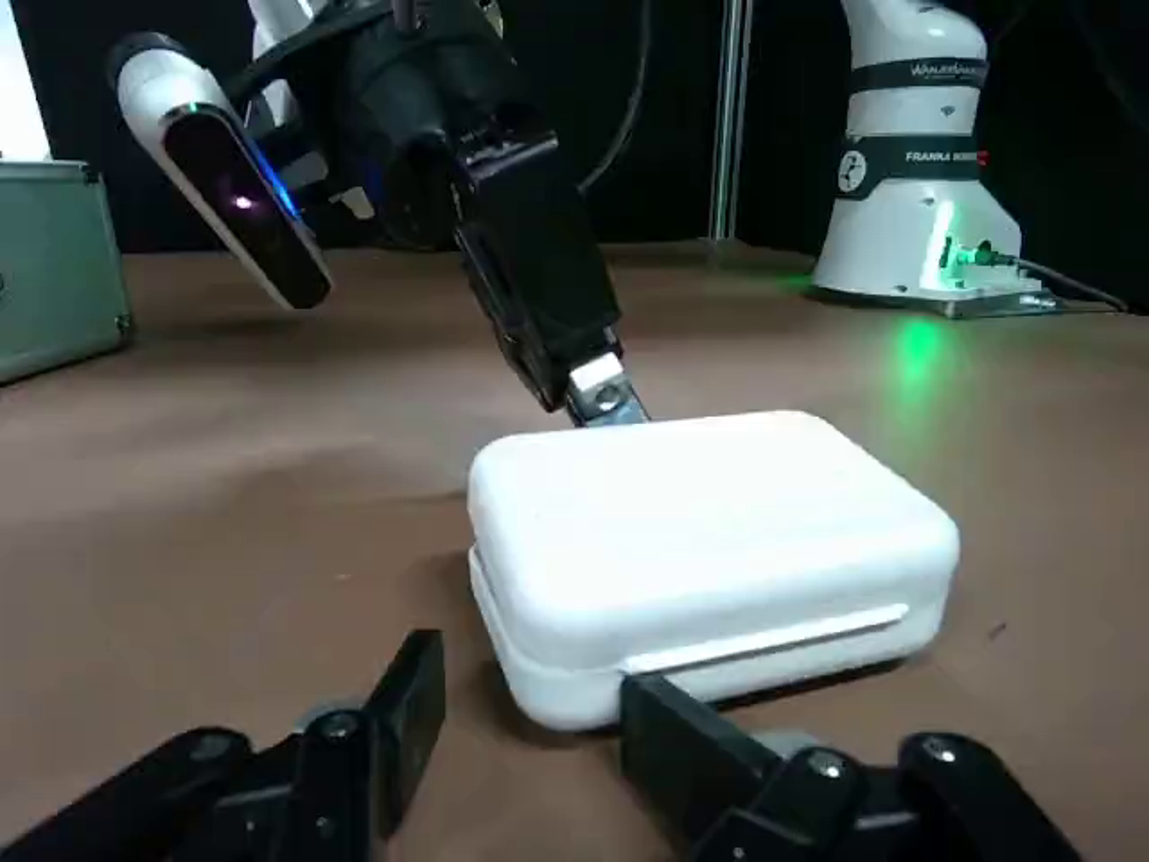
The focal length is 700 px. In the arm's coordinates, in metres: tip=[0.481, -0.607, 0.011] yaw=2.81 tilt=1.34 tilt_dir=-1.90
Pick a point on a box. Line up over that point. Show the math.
Box: pixel (711, 539)
Going straight down, the gripper lands at: (540, 666)
Gap right in the picture ≈ 0.037 m
Gap up in the picture ≈ 0.003 m
Picture right, in the arm's axes = (cos(yaw), sin(yaw)) = (cos(2.81), sin(2.81)) = (-0.946, 0.326)
Picture up, in the arm's axes = (-sin(yaw), cos(yaw)) = (-0.326, -0.946)
Move = gap right × picture right + gap up × picture up = 0.037 × (-0.946, 0.326) + 0.003 × (-0.326, -0.946) = (-0.036, 0.009) m
Goal = tip + move = (0.481, -0.607) + (-0.036, 0.009) = (0.445, -0.598) m
Distance to move = √((-0.036)² + 0.009²) = 0.037 m
Lined up before moving (within 0.02 m)? 0.037 ≥ 0.02, so no
